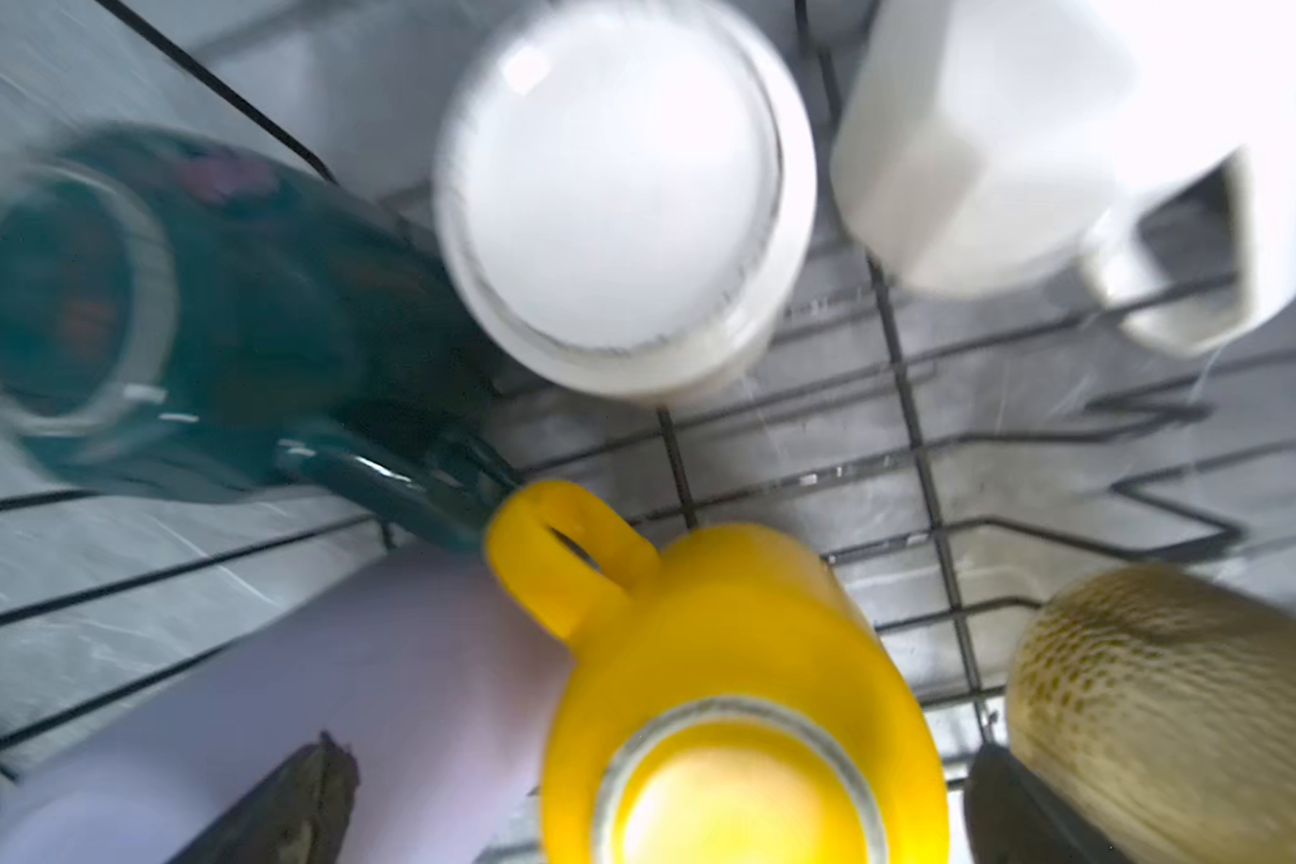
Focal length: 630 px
- Before I do anything, I need to know how wide the glossy white ceramic mug at pixel 625,176 is. Report lengths in centimetres. Leave out the unit.
= 8.4
- In the actual world, the yellow mug at pixel 744,810 is how far from the glossy white ceramic mug at pixel 625,176 in centimetres? Leave out the unit.
= 11.8
- Let me know the depth of the yellow mug at pixel 744,810. Report lengths in centimetres. Leave out the unit.
= 11.1
- Which is closer to where the photo was taken from, the glossy white ceramic mug at pixel 625,176 or the teal mug at pixel 221,334?
= teal mug
